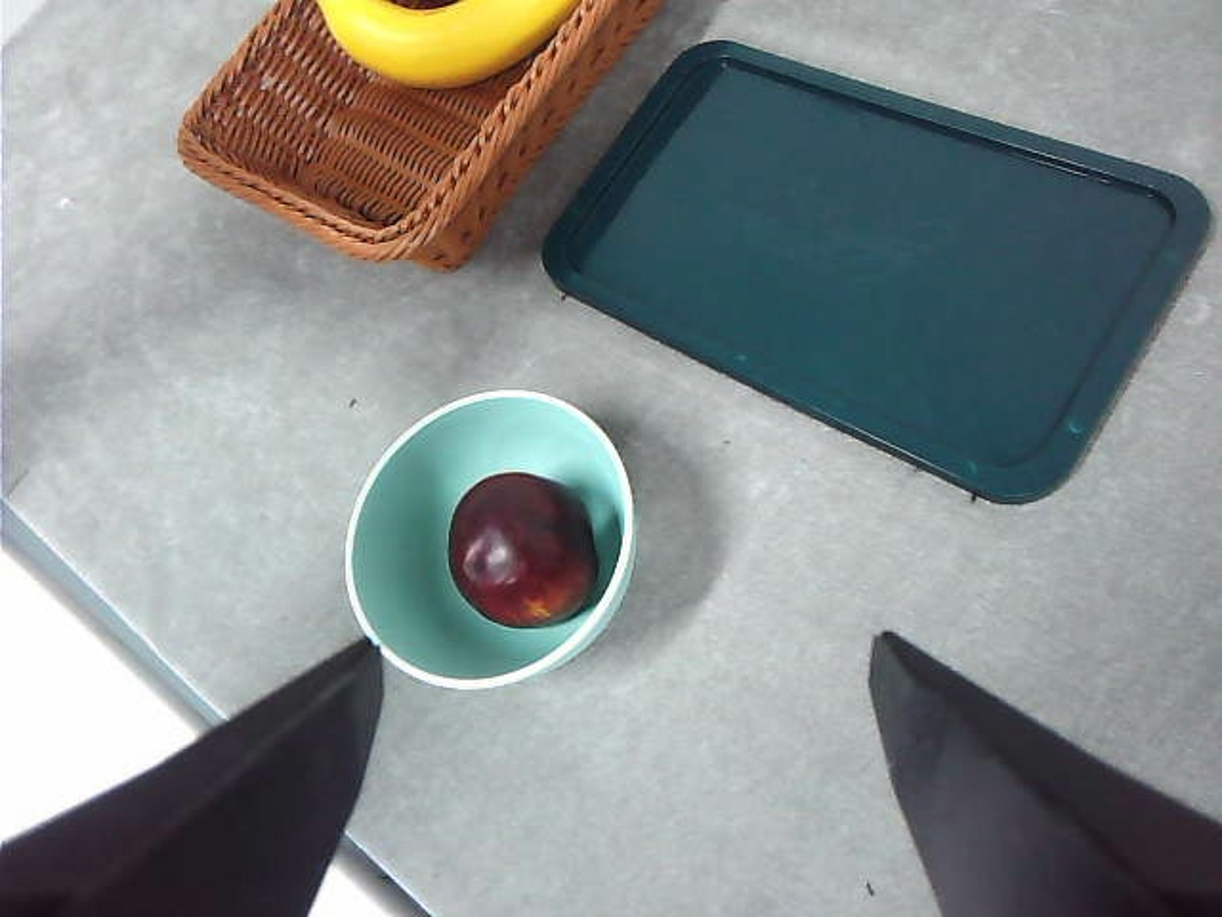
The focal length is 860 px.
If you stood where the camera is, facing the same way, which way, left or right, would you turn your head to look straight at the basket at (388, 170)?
Left.

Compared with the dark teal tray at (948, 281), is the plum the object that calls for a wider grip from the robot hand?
No.

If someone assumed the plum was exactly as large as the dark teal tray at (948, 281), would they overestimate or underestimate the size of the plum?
Overestimate.

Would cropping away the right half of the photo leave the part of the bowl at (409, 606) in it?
Yes.

